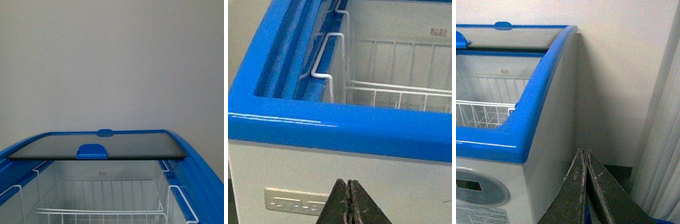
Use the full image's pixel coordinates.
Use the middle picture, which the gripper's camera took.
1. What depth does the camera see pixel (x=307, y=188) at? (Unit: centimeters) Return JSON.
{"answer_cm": 28.1}
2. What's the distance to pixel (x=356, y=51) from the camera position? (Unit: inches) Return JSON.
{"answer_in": 30.5}
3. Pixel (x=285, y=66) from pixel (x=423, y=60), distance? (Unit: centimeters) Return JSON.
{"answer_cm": 51.1}
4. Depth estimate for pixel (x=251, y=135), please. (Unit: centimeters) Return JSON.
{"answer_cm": 25.9}
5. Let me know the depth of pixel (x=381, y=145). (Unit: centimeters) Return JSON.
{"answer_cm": 25.0}
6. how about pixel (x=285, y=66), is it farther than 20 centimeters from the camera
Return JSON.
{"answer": true}
